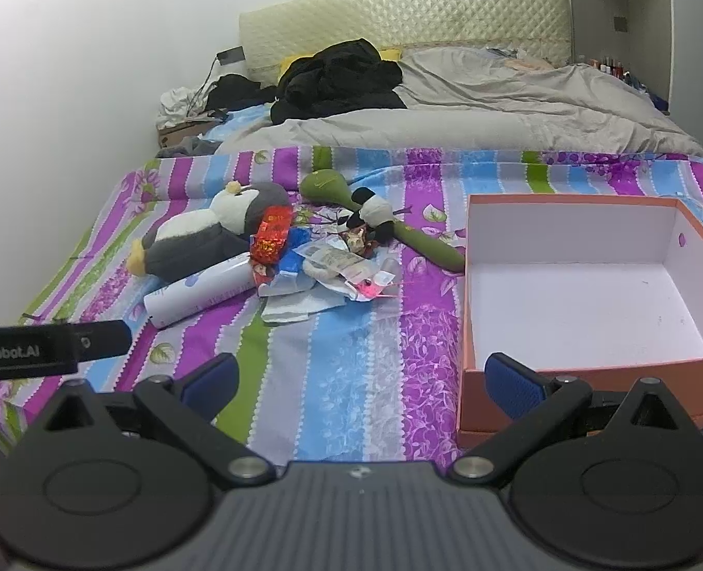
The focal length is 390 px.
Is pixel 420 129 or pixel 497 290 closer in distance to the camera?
pixel 497 290

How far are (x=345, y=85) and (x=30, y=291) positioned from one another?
1.331 m

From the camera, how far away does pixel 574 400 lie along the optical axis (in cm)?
8.1

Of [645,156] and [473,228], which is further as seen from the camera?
[645,156]

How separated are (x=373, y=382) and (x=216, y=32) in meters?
2.312

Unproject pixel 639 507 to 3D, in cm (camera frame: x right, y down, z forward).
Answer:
(4.7, 3.7, 4.2)

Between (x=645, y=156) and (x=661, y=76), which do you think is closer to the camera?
(x=645, y=156)

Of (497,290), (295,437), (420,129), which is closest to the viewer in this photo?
(295,437)

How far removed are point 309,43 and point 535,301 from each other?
1.938 m

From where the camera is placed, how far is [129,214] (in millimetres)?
969

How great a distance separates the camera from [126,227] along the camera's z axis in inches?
36.49

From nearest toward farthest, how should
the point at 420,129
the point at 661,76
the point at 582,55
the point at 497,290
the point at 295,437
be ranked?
the point at 295,437
the point at 497,290
the point at 420,129
the point at 661,76
the point at 582,55

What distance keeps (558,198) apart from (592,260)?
12.2 centimetres

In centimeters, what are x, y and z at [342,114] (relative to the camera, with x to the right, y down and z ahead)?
(-2.8, -52.2, 109.2)

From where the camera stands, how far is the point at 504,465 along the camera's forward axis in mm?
62

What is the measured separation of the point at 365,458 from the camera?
0.361m

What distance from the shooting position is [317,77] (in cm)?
116.3

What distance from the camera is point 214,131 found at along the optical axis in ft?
5.081

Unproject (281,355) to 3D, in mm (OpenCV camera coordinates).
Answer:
(-91, 91, 491)

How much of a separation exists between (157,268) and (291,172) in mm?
416

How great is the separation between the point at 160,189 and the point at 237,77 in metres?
1.241

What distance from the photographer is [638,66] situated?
143.4cm

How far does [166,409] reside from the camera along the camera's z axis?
0.259 ft
